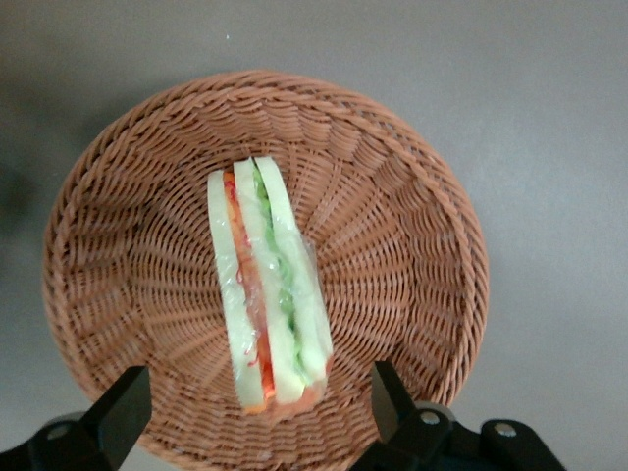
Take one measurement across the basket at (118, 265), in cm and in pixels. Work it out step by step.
Actual size: about 28.8 cm
Edge pixels: (44, 271), (488, 271)
Size in the image = 488 - 44 = 444 px
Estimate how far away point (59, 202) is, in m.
0.235
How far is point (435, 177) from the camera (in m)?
0.229
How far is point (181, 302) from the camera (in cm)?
29.5
